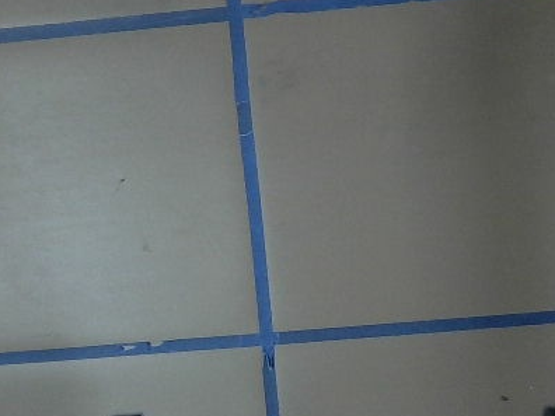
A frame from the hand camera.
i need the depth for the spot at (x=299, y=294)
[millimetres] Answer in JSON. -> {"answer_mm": 491}
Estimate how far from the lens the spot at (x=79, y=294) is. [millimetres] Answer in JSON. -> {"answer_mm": 499}
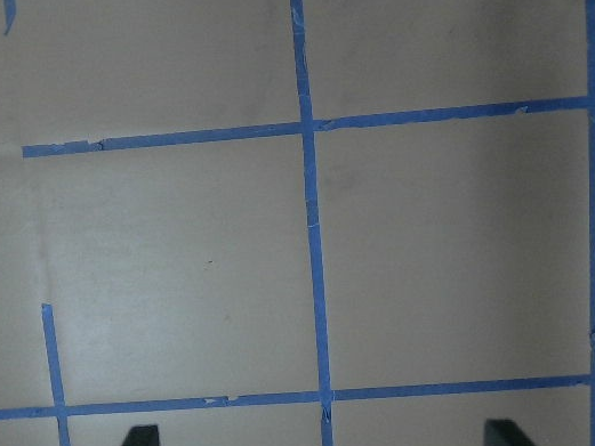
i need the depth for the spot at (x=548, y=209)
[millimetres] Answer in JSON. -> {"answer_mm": 462}
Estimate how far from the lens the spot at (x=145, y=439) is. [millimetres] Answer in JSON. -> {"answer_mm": 132}
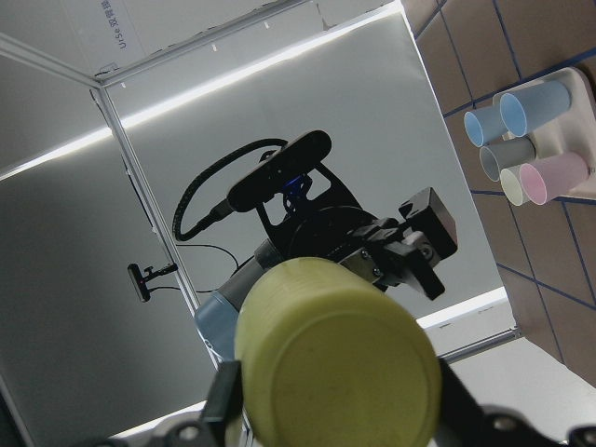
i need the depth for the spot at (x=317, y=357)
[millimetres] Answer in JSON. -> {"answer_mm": 126}
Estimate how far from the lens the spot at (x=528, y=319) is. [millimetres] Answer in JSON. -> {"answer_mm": 1261}
